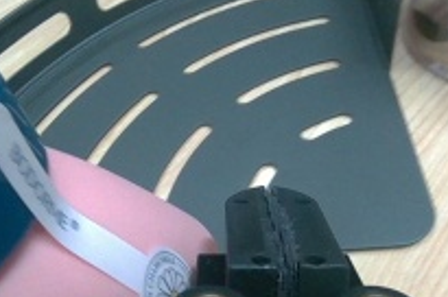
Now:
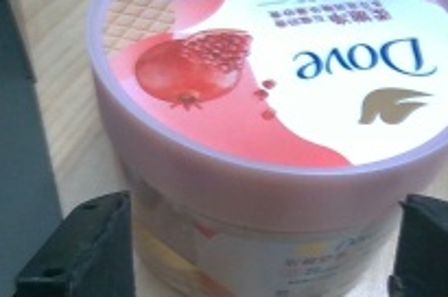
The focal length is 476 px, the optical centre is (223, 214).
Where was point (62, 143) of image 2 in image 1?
[417, 123]
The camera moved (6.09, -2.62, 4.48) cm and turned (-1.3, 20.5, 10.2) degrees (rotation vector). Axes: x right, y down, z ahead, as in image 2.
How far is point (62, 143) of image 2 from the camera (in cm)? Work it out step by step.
Same point in image 1: (417, 123)
Lens distortion: small
Corrected for the turn = (417, 123) rotated by (1.3, -20.5, -10.2) degrees = (220, 102)
Shift in x = 220 - 62 = 158 px
Pixels from centre = 220 - 223 = -3 px
Depth = (focal length · move right - pixels from centre · move ahead) / shift = (476 · 6.09 - (-3) · 4.48) / 158 = (2898.84 - (-13.44)) / 158 = 2912.28 / 158 = 18.4 cm
